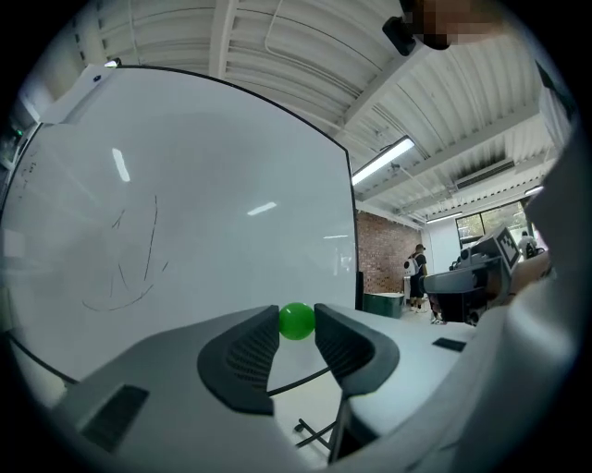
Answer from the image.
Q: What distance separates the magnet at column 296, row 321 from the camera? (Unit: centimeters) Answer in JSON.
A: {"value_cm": 9.9}
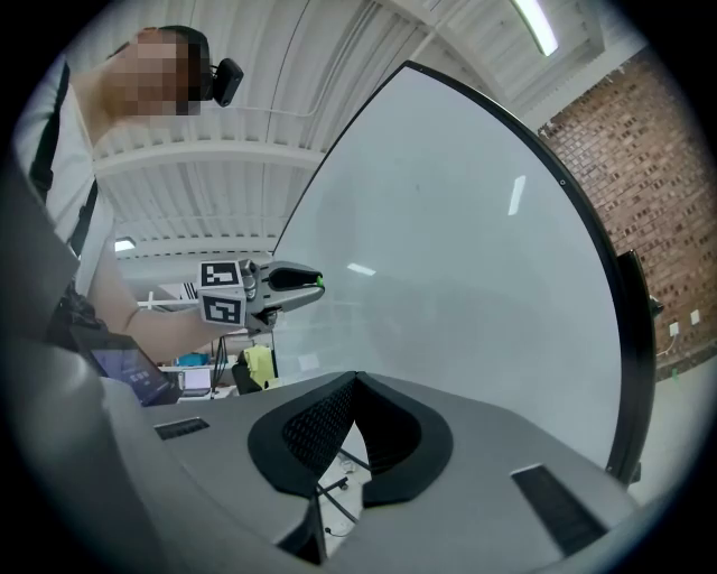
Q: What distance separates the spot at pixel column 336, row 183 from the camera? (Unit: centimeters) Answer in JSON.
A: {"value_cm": 41.6}
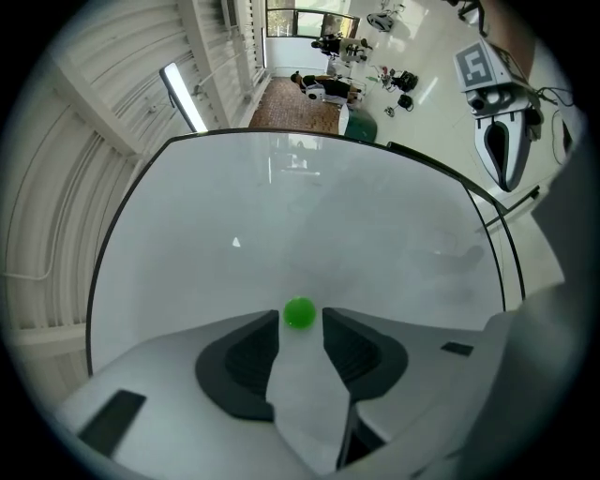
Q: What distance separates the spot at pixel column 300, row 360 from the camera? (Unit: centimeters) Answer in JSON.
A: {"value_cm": 11.3}
